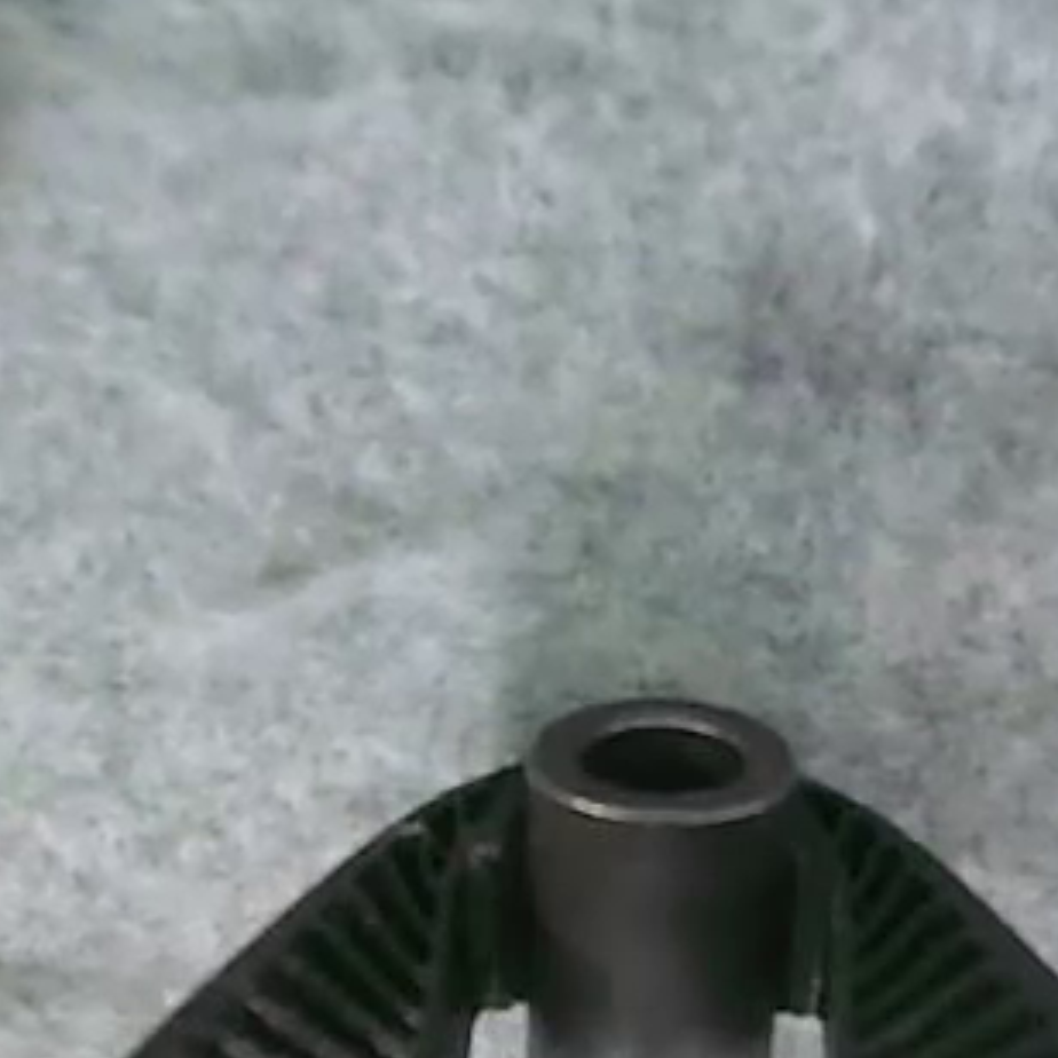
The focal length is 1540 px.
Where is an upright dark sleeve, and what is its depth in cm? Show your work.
Location: (657, 1018)
Opposite edges: (530, 966), (787, 979)
Size in the image = sqrt((787 - 530)^2 + (979 - 966)^2) = 257 px
True size ≈ 1.8 cm
Distance = focal length * true size / size in the image = 1540 * 1.8 / 257 = 10.8 cm
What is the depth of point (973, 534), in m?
0.114
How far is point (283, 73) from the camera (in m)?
0.104
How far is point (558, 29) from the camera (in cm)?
10.3
